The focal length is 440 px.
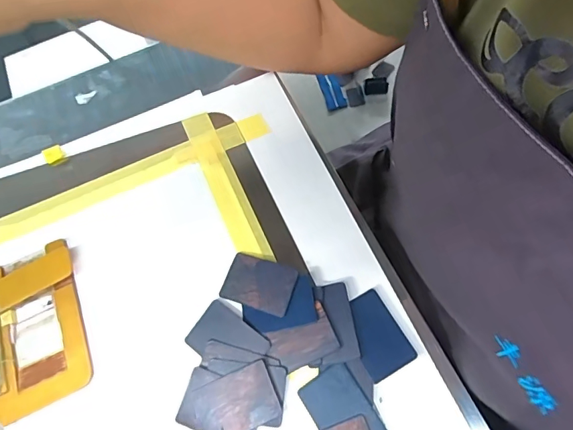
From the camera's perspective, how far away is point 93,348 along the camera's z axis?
12.55 inches

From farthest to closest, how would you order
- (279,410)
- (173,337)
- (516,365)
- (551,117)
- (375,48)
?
(375,48), (173,337), (279,410), (516,365), (551,117)

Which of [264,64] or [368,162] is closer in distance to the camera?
[264,64]

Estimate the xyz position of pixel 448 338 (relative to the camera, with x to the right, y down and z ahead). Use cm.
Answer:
(10.8, 8.1, 29.8)

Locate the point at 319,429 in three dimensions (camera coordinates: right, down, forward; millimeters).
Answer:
(20, 131, 281)

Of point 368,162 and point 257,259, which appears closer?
point 257,259

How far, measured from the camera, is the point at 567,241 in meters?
0.191

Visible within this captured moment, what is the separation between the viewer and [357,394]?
28.6cm

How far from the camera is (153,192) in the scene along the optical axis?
1.188 ft

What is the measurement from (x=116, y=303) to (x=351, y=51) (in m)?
0.273

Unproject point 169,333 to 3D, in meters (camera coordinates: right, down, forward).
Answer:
(-0.082, 0.082, 0.316)

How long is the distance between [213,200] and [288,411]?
0.534 feet

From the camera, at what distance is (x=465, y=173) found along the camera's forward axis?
22.7 centimetres

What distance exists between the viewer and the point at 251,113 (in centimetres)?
38.8

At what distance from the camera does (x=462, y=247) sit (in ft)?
0.805

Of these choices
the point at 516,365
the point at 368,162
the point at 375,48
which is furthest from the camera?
the point at 368,162

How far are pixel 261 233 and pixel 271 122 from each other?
0.103 metres

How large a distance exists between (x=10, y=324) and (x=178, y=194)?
0.149 m

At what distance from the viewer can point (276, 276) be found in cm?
31.8

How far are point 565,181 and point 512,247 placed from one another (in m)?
0.044

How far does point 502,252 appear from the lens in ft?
0.725

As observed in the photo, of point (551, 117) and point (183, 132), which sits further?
point (183, 132)

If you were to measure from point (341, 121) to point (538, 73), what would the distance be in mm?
505
